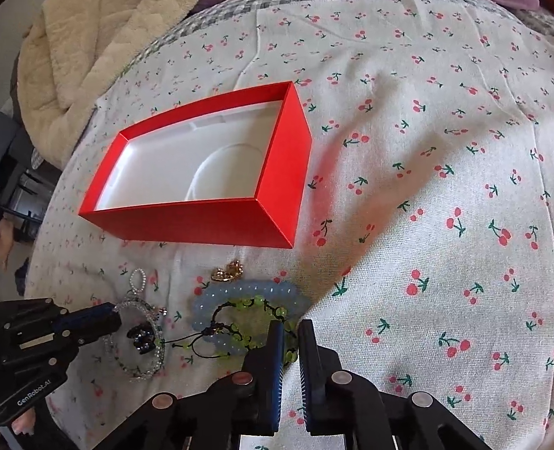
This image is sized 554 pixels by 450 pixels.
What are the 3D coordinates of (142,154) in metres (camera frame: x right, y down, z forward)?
(-0.121, -0.067, 0.207)

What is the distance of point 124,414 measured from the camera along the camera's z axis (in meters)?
0.14

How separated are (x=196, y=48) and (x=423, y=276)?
1.352 feet

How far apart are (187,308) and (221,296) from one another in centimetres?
3.0

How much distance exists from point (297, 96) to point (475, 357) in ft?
0.61

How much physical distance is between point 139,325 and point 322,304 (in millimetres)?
148

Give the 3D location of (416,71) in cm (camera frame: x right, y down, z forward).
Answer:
(12.3, -14.7, 18.3)

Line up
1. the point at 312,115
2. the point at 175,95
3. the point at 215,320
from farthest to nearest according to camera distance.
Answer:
the point at 175,95 → the point at 312,115 → the point at 215,320

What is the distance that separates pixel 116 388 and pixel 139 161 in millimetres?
198

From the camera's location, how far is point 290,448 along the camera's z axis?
0.10 m

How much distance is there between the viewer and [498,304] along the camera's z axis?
0.330 ft

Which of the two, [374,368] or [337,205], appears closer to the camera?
[374,368]

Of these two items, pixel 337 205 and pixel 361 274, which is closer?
pixel 361 274

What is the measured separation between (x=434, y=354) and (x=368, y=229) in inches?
3.12

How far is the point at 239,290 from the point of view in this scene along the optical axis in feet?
0.52

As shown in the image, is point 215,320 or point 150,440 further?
point 215,320

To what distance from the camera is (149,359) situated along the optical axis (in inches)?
6.26

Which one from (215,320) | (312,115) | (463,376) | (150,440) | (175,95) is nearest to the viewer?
(150,440)

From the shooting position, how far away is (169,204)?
13.1 centimetres

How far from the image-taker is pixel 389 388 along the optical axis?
104 millimetres

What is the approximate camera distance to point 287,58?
0.26 meters

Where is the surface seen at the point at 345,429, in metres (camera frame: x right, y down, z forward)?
(0.019, 0.056, 0.053)

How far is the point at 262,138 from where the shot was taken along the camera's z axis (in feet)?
0.52
